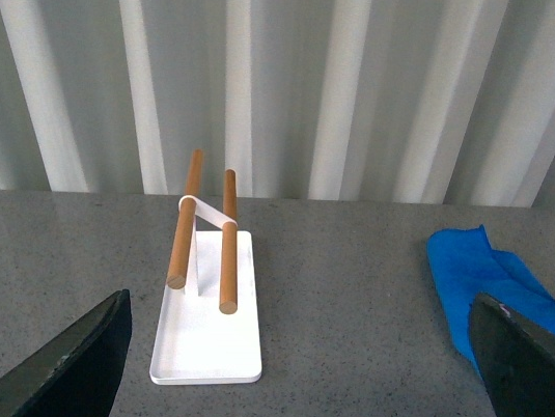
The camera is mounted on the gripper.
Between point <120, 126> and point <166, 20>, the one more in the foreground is point <166, 20>.
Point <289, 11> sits 579 mm from the camera.
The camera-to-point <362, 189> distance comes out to 754 mm.
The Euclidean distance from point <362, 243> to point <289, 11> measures 345 mm.
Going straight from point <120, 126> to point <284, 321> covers 420 mm.
